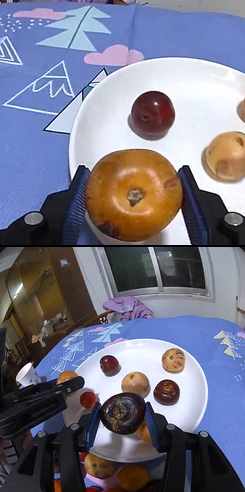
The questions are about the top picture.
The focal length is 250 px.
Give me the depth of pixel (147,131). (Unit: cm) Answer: 22.0
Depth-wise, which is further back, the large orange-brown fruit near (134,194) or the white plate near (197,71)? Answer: white plate
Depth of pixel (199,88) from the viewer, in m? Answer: 0.276
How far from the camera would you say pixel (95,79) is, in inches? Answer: 11.4
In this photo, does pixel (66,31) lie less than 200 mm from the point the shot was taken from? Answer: no
